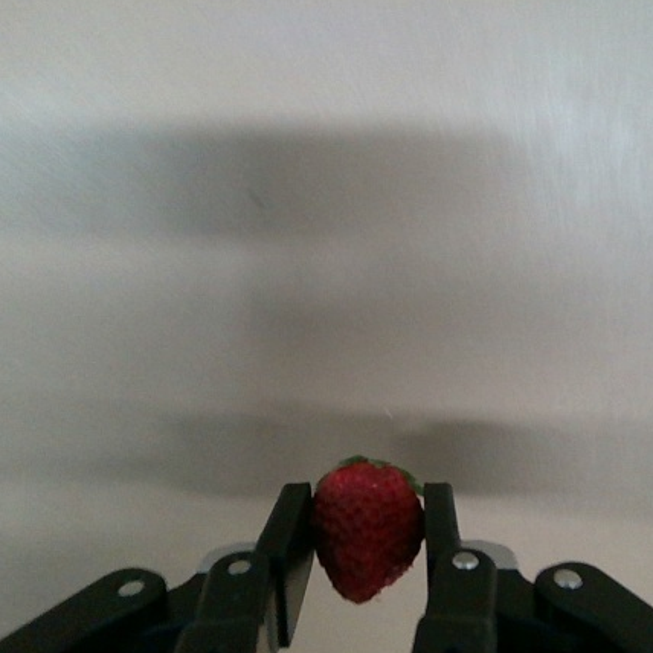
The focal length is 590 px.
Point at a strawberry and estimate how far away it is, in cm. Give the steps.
Pixel: (366, 514)
Endpoints: (358, 456), (379, 590)
Size in the image = √((379 - 358)² + (590 - 456)²) = 136 px
Physical size ≈ 3.3 cm
Distance from the camera = focal length × physical size / size in the image = 590 × 3.3 / 136 = 14.3 cm
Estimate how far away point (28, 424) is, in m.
0.197
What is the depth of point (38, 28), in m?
0.167
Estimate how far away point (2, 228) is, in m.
0.181
